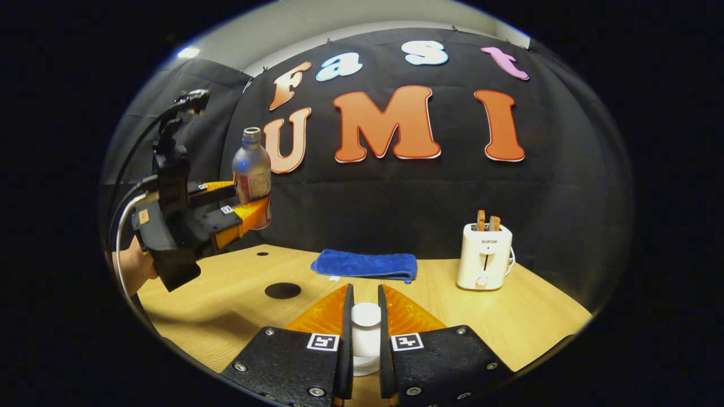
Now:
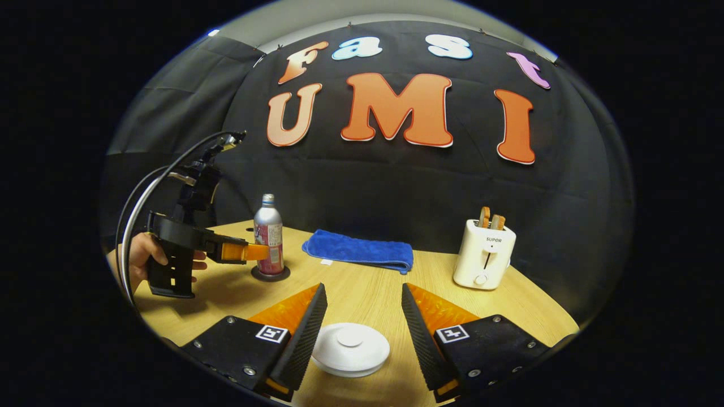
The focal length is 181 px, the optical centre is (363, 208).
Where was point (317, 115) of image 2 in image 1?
[310, 140]
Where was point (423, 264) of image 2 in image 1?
[427, 272]
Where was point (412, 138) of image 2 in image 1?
[401, 153]
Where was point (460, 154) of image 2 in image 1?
[449, 162]
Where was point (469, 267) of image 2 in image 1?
[469, 270]
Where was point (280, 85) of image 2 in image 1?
[272, 111]
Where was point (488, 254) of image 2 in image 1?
[486, 256]
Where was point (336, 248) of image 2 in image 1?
[343, 265]
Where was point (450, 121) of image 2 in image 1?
[435, 130]
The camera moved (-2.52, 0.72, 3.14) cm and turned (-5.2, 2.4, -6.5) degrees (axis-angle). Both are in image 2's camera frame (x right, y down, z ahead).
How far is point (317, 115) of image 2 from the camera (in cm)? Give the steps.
Same point in image 1: (310, 140)
Lens distortion: too large to triangulate
Estimated depth ≈ 58.2 cm
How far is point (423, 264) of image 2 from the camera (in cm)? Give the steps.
Same point in image 1: (427, 272)
Lens distortion: too large to triangulate
Estimated depth ≈ 50.6 cm
